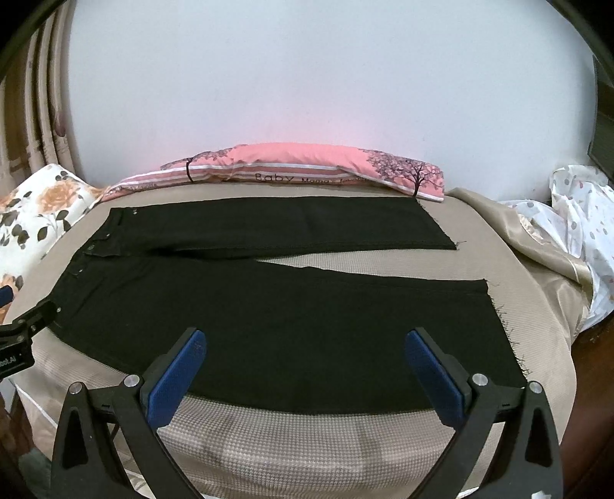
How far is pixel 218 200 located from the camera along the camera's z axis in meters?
0.48

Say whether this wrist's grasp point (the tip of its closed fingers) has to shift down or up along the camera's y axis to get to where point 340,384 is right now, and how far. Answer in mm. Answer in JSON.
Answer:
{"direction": "down", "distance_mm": 79}

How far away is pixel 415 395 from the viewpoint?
184 millimetres

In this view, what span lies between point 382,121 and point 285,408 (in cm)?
70.4

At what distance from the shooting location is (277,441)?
15.2 centimetres

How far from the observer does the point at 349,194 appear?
516 millimetres

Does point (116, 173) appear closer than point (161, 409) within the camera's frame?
No

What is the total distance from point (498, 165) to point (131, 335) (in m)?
1.05

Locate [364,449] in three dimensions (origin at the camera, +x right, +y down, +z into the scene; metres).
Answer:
(0.048, 0.157, 0.147)

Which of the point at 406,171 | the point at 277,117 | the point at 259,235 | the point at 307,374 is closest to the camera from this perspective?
the point at 307,374

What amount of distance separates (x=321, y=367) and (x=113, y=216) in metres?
0.56

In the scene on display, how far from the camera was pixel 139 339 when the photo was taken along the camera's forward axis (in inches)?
8.58

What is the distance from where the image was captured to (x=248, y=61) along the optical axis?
1.588 feet

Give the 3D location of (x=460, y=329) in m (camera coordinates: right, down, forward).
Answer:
(0.192, 0.085, 0.241)

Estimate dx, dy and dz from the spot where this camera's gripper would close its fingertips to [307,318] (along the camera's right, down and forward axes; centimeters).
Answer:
(0.0, 2.8, 13.1)

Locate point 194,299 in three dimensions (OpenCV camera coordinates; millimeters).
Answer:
(-140, 49, 272)

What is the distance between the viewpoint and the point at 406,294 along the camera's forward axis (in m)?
0.29

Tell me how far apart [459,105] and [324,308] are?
2.379 feet

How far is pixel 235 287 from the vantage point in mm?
291

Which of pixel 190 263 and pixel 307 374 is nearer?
pixel 307 374

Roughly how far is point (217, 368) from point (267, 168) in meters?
0.44

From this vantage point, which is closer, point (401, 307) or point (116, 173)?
point (401, 307)

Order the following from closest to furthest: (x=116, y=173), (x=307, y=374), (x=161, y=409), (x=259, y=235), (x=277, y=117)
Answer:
(x=161, y=409), (x=307, y=374), (x=259, y=235), (x=277, y=117), (x=116, y=173)

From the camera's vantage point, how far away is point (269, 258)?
1.125 ft

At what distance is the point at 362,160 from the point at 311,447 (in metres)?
0.53

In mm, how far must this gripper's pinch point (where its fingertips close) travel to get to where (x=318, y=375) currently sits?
106

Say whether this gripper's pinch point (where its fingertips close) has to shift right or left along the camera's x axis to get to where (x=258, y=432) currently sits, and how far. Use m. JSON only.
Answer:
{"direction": "left", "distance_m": 0.041}
